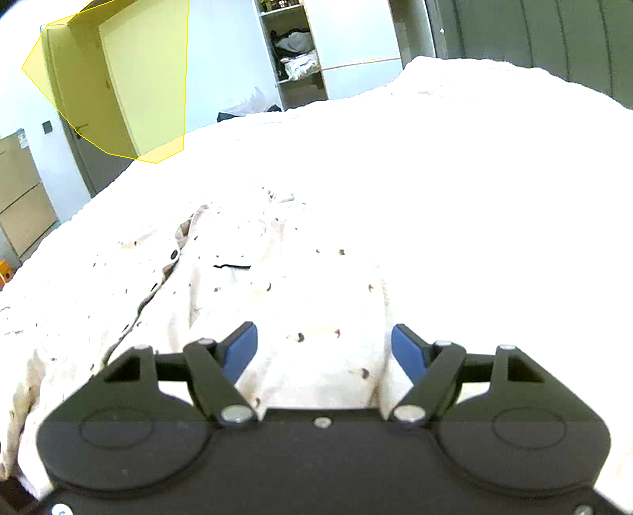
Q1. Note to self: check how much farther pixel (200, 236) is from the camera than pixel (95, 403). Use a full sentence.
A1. The difference in camera distance, pixel (200, 236) minus pixel (95, 403), is 35.2 centimetres.

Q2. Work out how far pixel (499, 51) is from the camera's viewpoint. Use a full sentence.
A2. Measured from the camera, pixel (499, 51) is 80.4 centimetres away.

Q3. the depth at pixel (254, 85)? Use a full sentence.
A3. Measured from the camera, pixel (254, 85) is 200.2 centimetres away.

